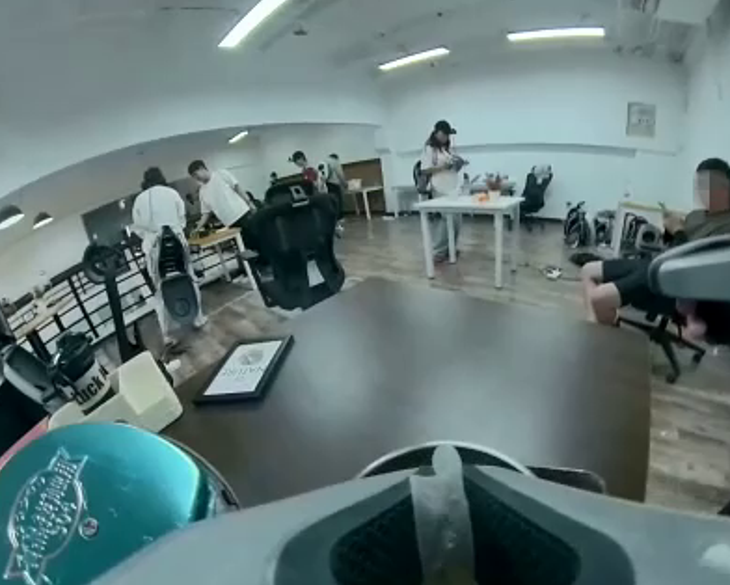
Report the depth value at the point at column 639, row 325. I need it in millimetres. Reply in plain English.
From where the picture was taken, the point at column 639, row 325 is about 1288mm away.
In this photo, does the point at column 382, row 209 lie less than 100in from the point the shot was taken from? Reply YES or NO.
NO
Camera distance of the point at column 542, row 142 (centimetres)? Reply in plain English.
The depth of the point at column 542, row 142 is 397.1cm.
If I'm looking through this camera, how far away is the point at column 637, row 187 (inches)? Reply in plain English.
The camera sees the point at column 637, row 187 at a depth of 121.1in.
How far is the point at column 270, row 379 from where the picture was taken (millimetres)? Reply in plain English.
From where the picture was taken, the point at column 270, row 379 is about 548mm away.
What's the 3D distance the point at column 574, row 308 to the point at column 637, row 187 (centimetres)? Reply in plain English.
A string stretched from the point at column 574, row 308 to the point at column 637, row 187 would measure 336.3cm.
